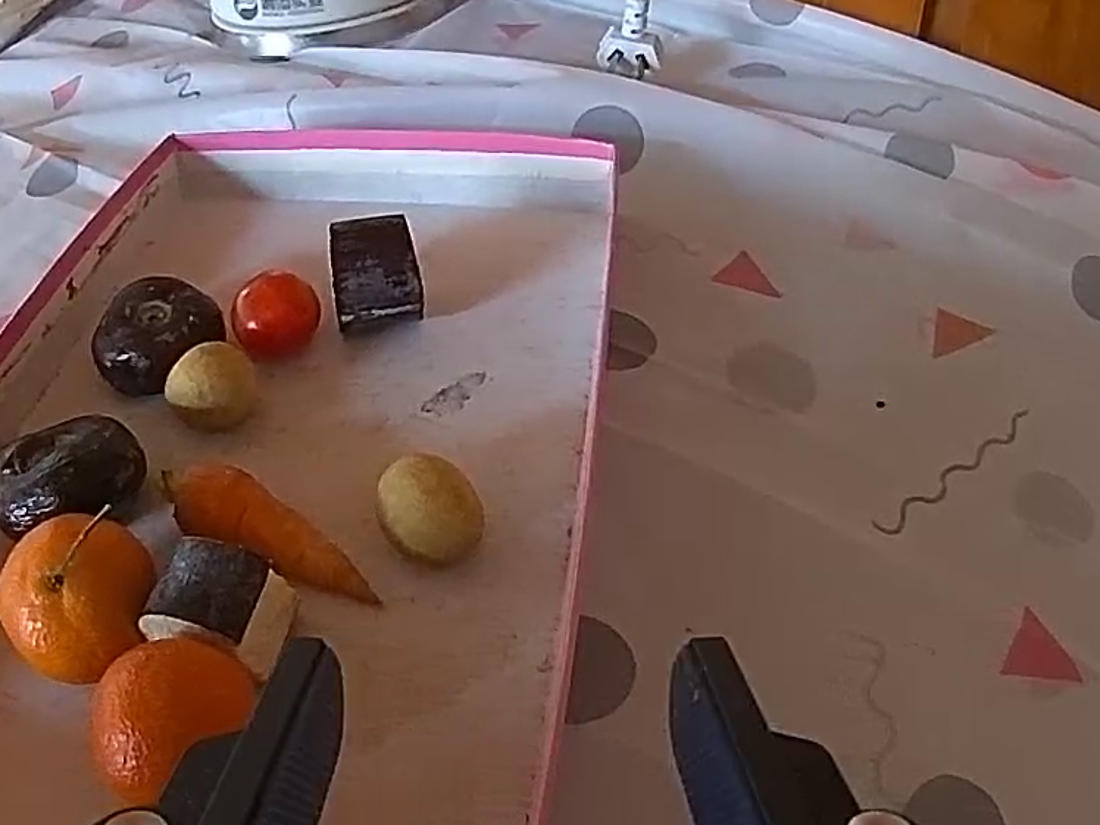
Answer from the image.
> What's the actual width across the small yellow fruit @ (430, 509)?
1.0 inches wide.
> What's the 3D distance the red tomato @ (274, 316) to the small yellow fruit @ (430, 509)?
About 3.7 inches apart.
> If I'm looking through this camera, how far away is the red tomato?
Depth: 10.8 inches.
